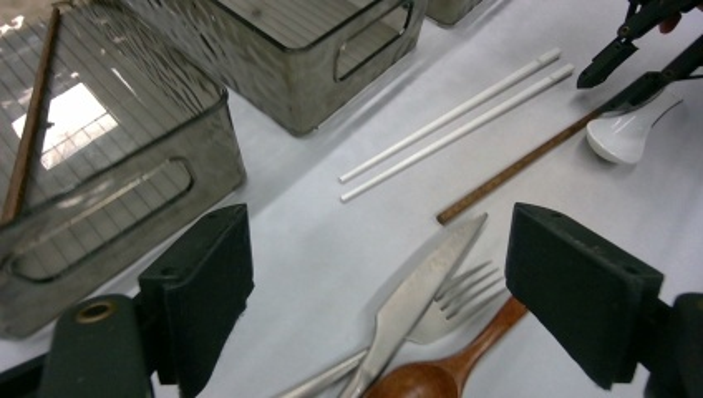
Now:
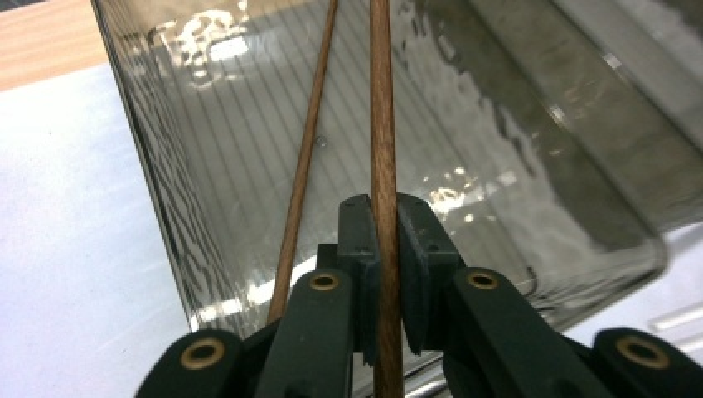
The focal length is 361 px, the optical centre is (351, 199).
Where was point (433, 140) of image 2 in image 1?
[151, 99]
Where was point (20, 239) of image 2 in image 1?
out of view
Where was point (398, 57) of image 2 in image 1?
[117, 47]
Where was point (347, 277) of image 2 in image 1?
on the gripper
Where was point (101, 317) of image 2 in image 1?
out of view
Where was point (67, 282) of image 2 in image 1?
out of view
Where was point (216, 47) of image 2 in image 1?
out of view
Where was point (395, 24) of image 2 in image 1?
[99, 21]
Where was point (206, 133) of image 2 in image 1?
out of view
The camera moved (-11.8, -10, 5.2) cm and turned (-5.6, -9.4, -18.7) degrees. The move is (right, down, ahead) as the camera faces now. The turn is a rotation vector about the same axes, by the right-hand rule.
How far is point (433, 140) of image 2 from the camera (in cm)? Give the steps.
Match in image 1: (151, 99)
Lens distortion: small
Corrected for the turn = (151, 99) rotated by (5.6, 9.4, 18.7) degrees = (261, 20)
Shift in x = 261 - 433 = -172 px
Pixels from centre = 261 - 351 = -90 px
Depth = (focal length * move right - pixels from centre * move ahead) / shift = (361 * (-11.8) - (-90) * 5.2) / (-172) = (-4259.8 - (-468)) / (-172) = -3791.8 / (-172) = 22.0 cm
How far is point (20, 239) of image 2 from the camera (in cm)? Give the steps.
Match in image 1: out of view, so can't triangulate
Estimated depth: about 18.6 cm
